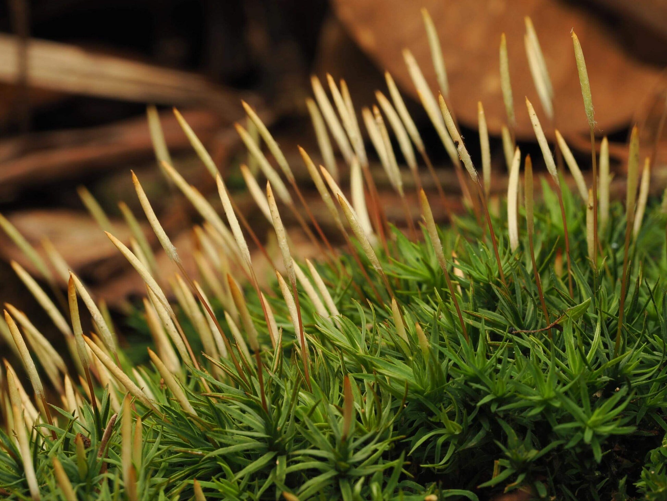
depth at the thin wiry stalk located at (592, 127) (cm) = 7
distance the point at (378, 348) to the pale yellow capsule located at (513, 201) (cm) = 2
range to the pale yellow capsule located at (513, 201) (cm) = 8
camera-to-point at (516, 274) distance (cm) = 8
